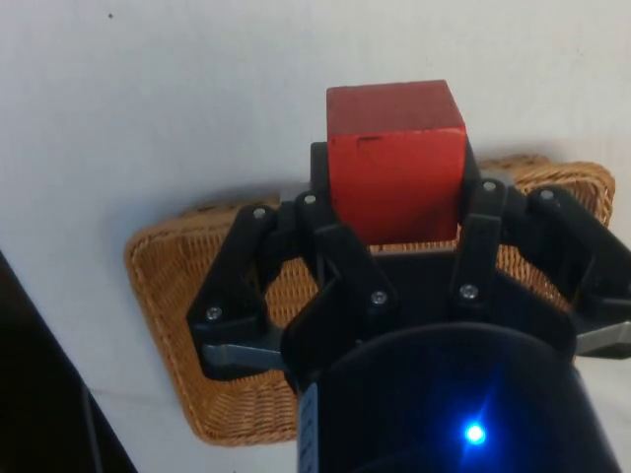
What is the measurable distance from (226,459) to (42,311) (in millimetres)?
313

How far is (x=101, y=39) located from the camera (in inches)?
16.97

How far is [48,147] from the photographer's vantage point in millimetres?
482

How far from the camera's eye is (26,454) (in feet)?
5.29

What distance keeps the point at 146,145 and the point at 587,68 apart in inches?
13.74

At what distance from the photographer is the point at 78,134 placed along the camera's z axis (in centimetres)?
47.6

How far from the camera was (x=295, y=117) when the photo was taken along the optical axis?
1.562ft

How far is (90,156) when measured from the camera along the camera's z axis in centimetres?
48.9

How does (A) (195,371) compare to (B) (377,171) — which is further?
(A) (195,371)

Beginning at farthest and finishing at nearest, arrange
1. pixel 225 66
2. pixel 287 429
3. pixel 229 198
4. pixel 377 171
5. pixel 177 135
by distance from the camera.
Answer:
pixel 287 429, pixel 229 198, pixel 177 135, pixel 225 66, pixel 377 171

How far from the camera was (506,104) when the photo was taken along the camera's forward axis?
47.9 cm

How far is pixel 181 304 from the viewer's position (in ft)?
1.82

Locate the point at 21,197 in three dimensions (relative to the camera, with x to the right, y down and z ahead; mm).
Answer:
(-250, -42, 510)

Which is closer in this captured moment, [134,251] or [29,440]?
[134,251]

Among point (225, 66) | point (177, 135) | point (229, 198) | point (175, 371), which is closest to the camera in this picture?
point (225, 66)

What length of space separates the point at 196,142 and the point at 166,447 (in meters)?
0.43

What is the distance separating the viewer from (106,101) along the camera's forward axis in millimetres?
460

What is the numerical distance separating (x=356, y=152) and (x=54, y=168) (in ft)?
1.27

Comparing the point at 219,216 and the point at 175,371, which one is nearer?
the point at 219,216

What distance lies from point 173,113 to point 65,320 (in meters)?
0.26

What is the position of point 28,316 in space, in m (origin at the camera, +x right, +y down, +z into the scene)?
(-0.755, 0.182, 1.578)

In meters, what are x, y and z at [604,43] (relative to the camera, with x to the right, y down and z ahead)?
(0.214, -0.152, 0.451)

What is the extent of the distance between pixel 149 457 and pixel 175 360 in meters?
0.27
